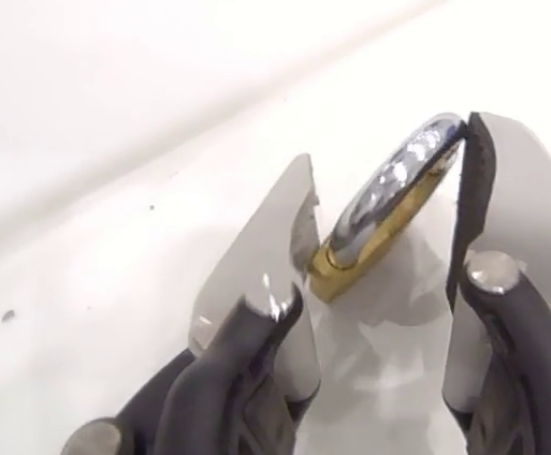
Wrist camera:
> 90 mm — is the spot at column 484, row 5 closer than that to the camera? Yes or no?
No.
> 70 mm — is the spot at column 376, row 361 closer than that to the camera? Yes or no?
No.
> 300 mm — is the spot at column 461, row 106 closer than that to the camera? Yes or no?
Yes.
